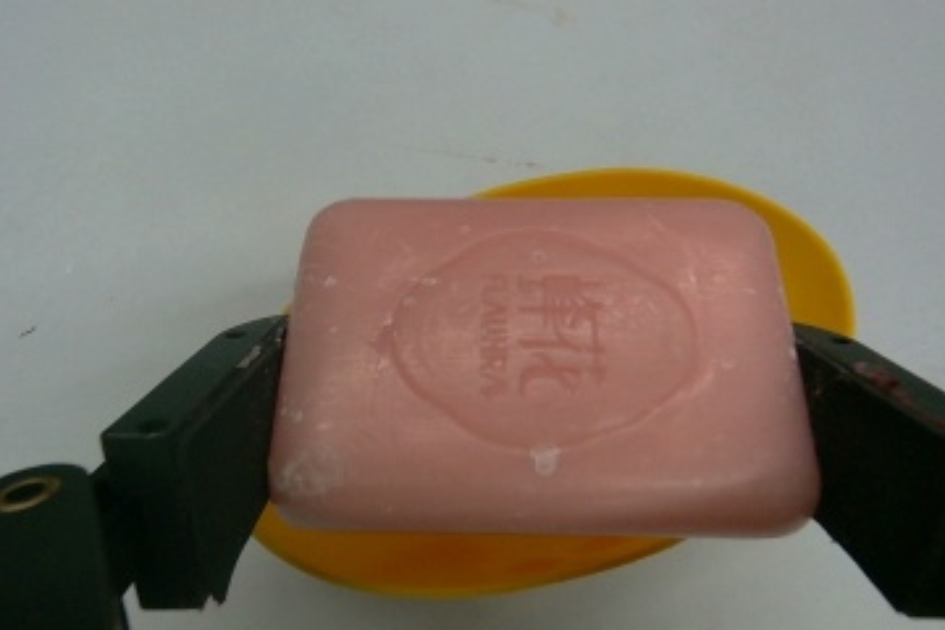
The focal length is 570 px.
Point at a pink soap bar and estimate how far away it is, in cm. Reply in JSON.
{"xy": [542, 384], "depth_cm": 7.7}
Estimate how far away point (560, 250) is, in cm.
8.5
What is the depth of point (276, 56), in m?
0.206
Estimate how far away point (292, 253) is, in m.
0.176
